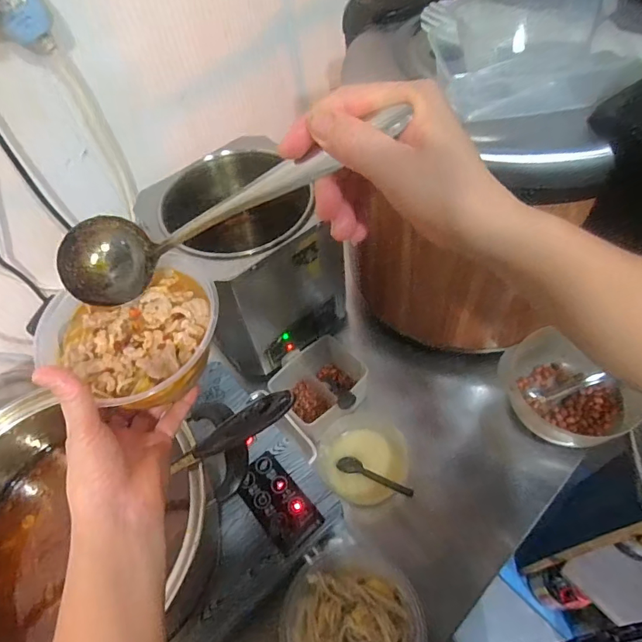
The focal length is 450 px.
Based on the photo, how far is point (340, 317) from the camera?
68.1cm

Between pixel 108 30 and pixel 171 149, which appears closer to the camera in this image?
pixel 108 30

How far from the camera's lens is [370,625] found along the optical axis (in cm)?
46.1

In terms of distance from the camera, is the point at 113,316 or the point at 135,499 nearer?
the point at 135,499

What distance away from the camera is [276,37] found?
28.24 inches

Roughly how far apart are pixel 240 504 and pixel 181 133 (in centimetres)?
53.1

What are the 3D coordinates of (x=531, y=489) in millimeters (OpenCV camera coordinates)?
(259, 207, 558)

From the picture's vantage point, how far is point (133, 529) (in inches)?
11.54

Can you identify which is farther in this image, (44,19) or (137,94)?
(137,94)

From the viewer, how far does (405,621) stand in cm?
46.1

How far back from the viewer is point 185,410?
387 mm

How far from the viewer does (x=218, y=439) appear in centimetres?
39.1

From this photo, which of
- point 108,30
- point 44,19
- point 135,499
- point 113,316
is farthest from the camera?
point 108,30

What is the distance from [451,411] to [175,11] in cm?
64.3

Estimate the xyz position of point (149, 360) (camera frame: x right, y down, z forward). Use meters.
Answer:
(-0.133, 0.031, 0.351)

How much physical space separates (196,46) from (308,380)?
0.494m

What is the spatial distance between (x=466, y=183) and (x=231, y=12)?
585 mm

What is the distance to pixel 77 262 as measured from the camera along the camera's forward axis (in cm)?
34.7

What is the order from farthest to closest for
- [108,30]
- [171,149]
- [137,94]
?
[171,149]
[137,94]
[108,30]

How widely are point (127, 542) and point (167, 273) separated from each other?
215 millimetres

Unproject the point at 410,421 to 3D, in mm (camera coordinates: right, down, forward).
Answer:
(127, 144, 647)

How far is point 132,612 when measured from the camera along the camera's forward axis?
0.900 feet

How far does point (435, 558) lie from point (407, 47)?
1.940ft
